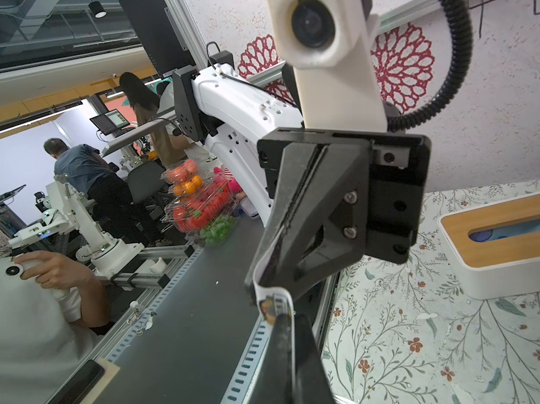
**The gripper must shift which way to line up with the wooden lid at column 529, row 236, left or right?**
right

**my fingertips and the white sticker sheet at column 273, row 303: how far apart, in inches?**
around 0.6 in

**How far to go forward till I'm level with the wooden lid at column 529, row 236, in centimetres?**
around 22.7 cm

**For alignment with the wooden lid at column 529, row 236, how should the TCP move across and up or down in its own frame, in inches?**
right by 13.2 in, down by 5.0 in

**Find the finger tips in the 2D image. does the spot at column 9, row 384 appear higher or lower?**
lower

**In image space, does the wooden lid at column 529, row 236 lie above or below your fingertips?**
above

